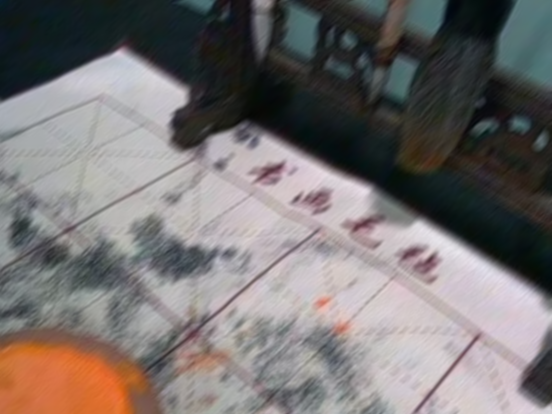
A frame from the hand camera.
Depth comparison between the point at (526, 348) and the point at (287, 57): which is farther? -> The point at (287, 57) is more distant.
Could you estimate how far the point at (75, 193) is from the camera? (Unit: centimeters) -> Maybe 33.6 cm.
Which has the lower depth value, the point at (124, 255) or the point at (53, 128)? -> That's the point at (124, 255).
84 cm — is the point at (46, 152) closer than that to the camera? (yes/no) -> Yes
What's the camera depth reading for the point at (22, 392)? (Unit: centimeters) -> It's about 22.1 cm away.
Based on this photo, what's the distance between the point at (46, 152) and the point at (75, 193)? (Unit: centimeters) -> Around 4.7 cm.
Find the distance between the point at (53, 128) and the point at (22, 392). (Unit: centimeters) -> My estimate is 21.1 cm.
